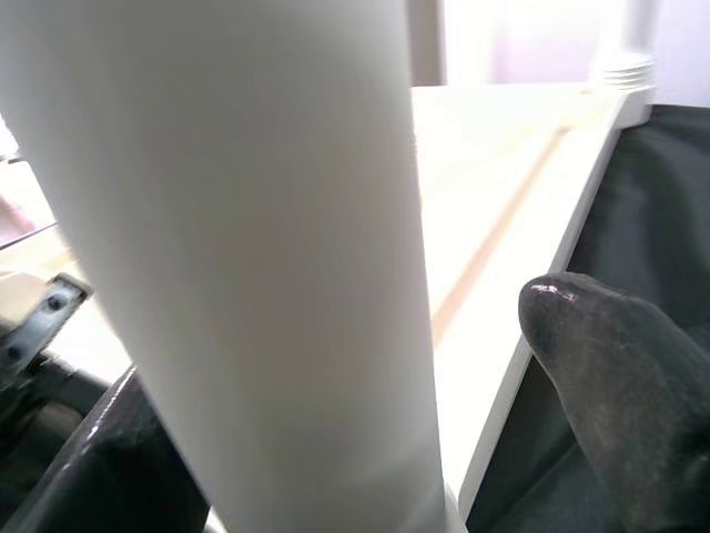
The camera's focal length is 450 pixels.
Which is nearer in depth, point [617, 452] or point [693, 243]? Point [617, 452], I think.
depth of point [409, 122] 5.3 cm from the camera.
Could you estimate how far point [196, 389] is from the camera? About 5.6 cm from the camera.
From the camera, how far is point [175, 462]? 6.1 cm, roughly.
Checking: how far is point [617, 452] from point [175, 462]? roughly 6.3 cm
Quick one: depth of point [123, 237]? Maybe 4.6 cm.
Give the depth of point [626, 465] relative to the camera. Estimated at 6.4 cm.
